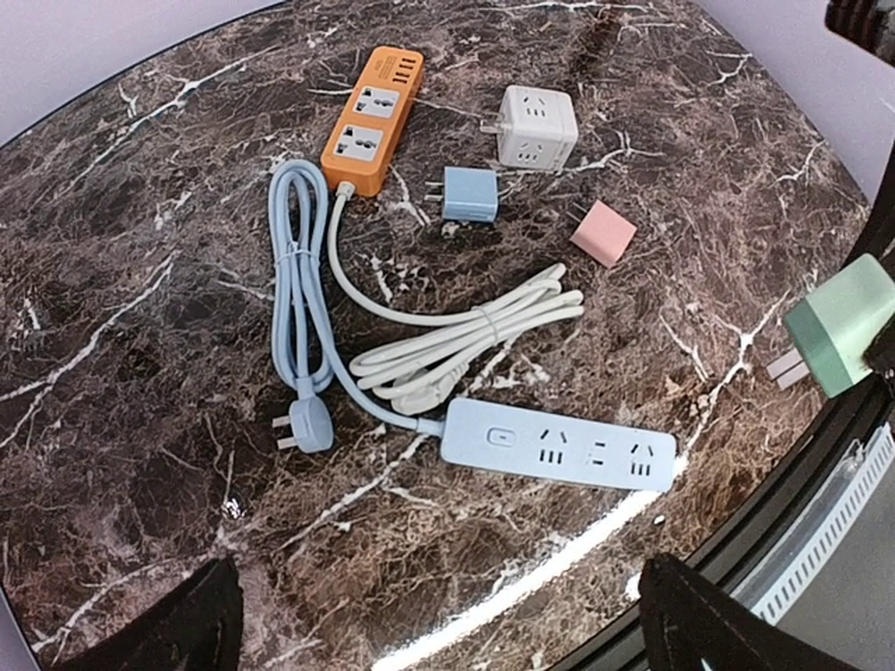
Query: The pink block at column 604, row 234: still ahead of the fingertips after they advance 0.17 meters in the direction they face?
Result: Yes.
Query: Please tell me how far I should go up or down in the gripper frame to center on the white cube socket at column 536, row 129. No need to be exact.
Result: The TCP, moving up or down in the gripper's own frame to center on the white cube socket at column 536, row 129, needs to go 10 centimeters up.
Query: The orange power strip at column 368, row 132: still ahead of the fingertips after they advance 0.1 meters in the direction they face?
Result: Yes.
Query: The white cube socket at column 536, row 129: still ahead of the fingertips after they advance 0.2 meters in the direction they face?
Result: Yes.
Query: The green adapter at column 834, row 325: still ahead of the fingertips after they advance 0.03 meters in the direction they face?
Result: Yes.
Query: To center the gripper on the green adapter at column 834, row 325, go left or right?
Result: The answer is right.
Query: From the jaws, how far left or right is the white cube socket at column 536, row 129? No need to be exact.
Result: It's 8 centimeters right.
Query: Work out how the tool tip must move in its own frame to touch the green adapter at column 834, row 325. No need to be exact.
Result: The fingertips will meet the green adapter at column 834, row 325 after a gripper-frame move of 13 centimeters right, 4 centimeters up and 5 centimeters forward.
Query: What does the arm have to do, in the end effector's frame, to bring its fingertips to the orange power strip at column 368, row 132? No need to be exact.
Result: It's 6 centimeters left, 9 centimeters up and 34 centimeters forward in the gripper's frame.
